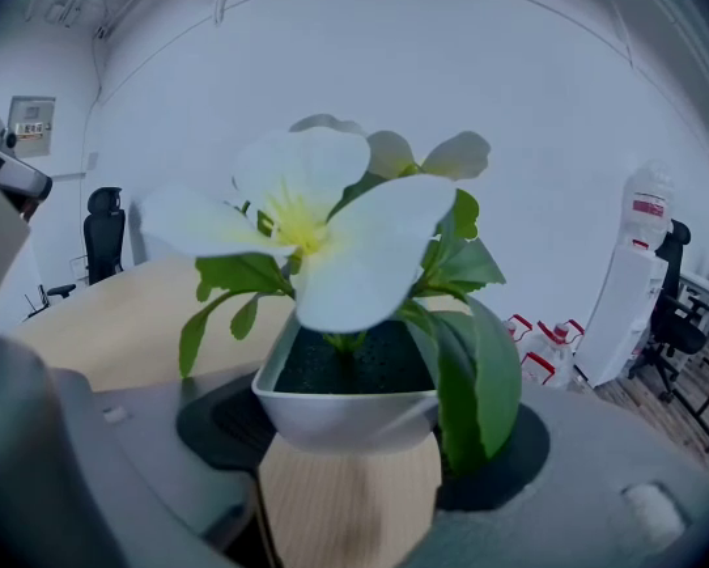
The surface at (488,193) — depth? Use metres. 0.653 metres
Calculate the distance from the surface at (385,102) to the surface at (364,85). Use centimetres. 11.0 centimetres
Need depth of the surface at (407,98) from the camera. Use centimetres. 55.0 centimetres
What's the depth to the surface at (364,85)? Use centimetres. 54.6 centimetres
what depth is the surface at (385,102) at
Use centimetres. 56.8 centimetres
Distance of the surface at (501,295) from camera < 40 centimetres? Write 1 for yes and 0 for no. 0
